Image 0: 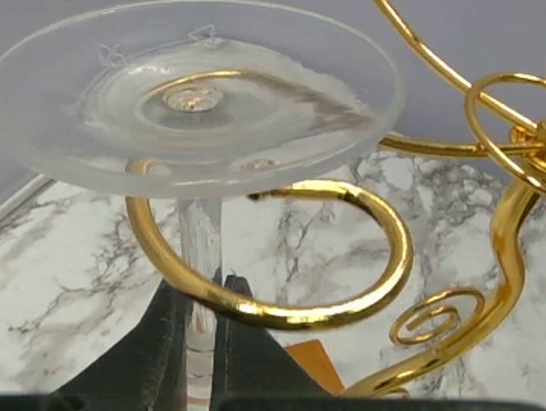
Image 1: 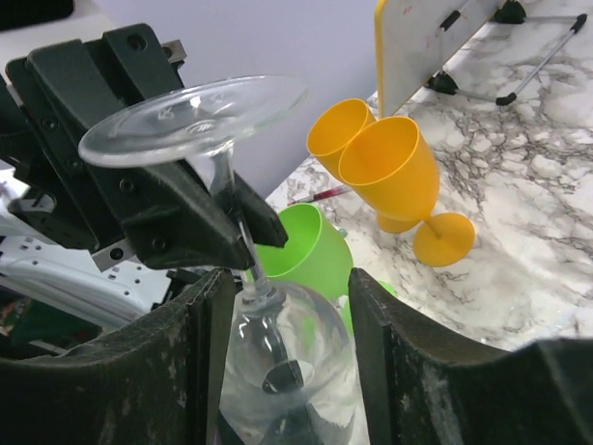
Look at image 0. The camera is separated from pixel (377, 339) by 51cm.
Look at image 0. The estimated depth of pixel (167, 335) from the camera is 10cm.
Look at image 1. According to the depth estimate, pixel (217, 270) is 14cm from the camera.
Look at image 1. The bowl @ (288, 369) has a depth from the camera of 15cm.
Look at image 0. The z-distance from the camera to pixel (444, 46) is 68cm.
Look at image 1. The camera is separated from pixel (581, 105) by 43cm.
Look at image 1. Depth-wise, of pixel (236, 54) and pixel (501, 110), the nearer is pixel (501, 110).
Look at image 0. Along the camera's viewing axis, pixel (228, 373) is 9cm out.
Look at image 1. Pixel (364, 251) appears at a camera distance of 51cm.
